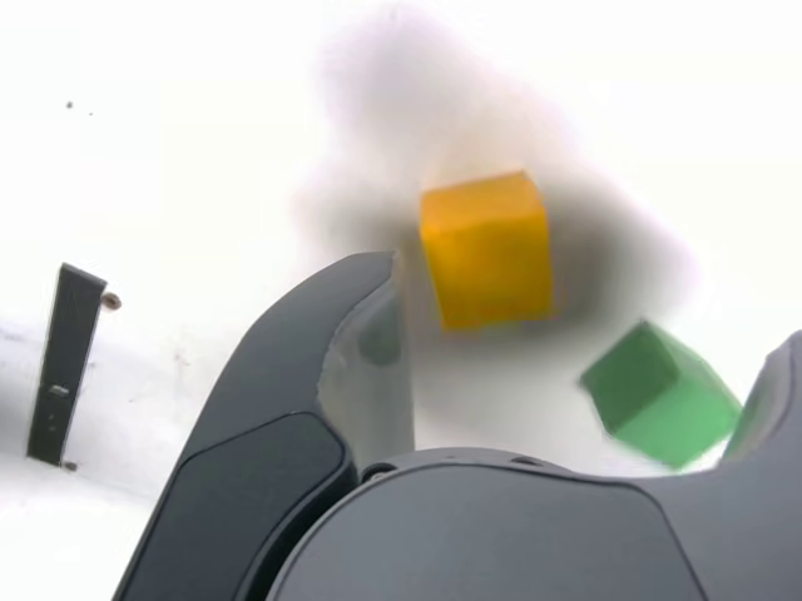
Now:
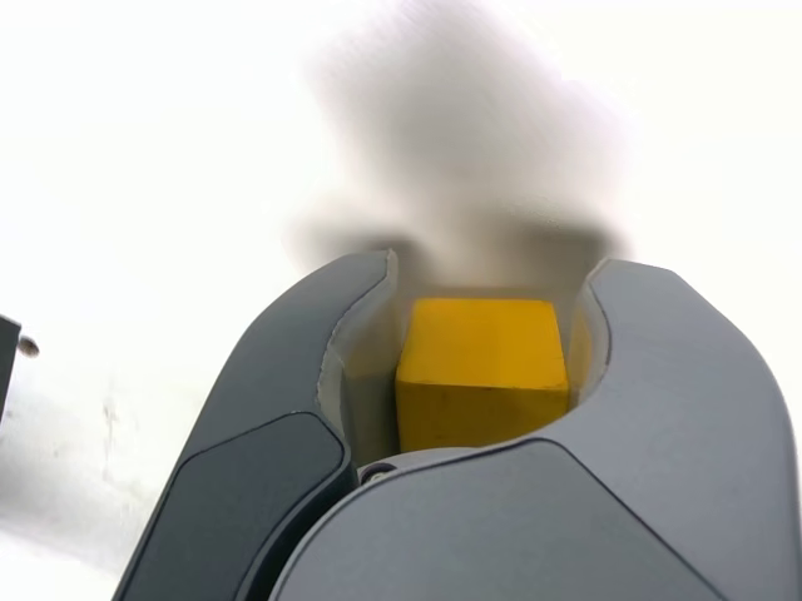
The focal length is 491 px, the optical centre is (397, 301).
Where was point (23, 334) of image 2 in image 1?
[107, 292]
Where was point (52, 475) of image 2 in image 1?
[126, 421]
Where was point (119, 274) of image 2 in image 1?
[194, 229]
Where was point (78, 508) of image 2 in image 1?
[148, 452]
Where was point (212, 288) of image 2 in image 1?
[274, 237]
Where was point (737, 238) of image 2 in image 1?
[714, 167]
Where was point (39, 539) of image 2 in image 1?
[113, 484]
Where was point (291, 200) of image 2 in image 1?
[343, 155]
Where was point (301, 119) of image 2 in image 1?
[352, 84]
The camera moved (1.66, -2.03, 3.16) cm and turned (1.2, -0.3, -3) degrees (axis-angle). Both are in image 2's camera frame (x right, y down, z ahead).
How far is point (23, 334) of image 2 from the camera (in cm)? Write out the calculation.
In image 1: (107, 292)
Lens distortion: small
With the camera's turn undone = (107, 292) rotated by (-1.2, 0.3, 3) degrees = (111, 287)
Disparity in x = 111 − 23 = 88 px
Pixels from centre = 111 − 397 = -286 px
Depth = (focal length × move right − pixels from centre × move ahead) / disparity = (491 × 1.66 − (-286) × 3.16) / 88 = (815.06 − (-903.76)) / 88 = 1718.82 / 88 = 19.5 cm
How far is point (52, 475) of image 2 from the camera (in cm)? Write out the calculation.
In image 1: (126, 421)
Lens distortion: small
With the camera's turn undone = (126, 421) rotated by (-1.2, 0.3, 3) degrees = (122, 417)
Disparity in x = 122 − 52 = 70 px
Pixels from centre = 122 − 397 = -275 px
Depth = (focal length × move right − pixels from centre × move ahead) / disparity = (491 × 1.66 − (-275) × 3.16) / 70 = (815.06 − (-869)) / 70 = 1684.06 / 70 = 24.1 cm
